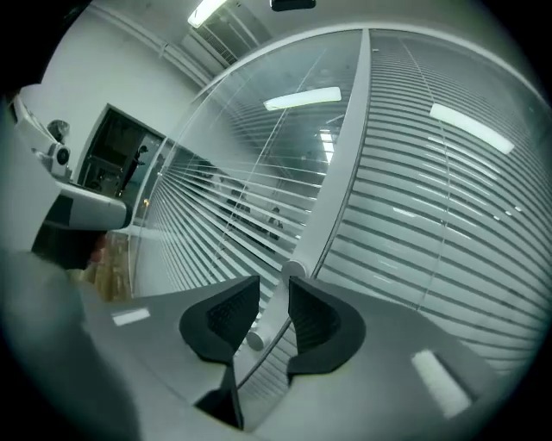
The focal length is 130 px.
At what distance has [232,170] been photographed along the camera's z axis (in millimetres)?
317

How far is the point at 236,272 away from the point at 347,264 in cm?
19.3

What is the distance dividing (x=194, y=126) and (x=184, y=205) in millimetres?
647

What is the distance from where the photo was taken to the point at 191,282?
288 mm

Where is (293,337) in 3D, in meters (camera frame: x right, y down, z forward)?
(0.026, 0.175, 0.148)

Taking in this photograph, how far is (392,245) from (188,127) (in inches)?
48.85

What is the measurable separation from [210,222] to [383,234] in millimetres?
355

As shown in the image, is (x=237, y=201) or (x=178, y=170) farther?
(x=178, y=170)

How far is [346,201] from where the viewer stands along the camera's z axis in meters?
0.172

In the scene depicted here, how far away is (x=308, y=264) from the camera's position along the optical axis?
0.464 ft

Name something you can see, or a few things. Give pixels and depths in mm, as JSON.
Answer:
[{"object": "knob", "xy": [297, 269], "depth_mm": 135}]

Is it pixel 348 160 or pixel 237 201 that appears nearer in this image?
pixel 348 160

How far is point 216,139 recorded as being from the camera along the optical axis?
1.417 feet

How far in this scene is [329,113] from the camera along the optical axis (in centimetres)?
21.4

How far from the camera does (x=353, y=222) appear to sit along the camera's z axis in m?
0.161

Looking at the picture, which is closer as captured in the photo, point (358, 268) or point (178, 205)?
point (358, 268)

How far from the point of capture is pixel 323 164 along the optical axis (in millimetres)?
200

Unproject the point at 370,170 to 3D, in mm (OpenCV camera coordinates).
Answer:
(139, -68, 162)
